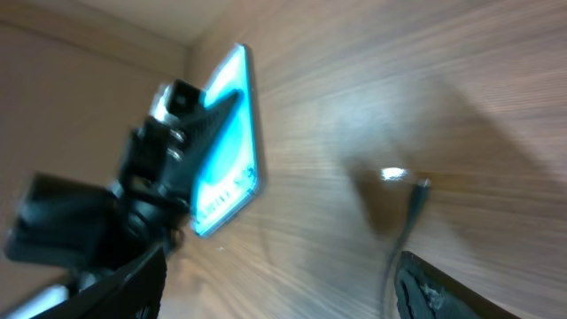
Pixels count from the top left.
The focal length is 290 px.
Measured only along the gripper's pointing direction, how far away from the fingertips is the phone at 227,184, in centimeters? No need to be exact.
Moving straight along its axis, the tool tip reaches the level of the phone at 227,184 after 7 centimeters.
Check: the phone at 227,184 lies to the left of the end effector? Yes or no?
yes
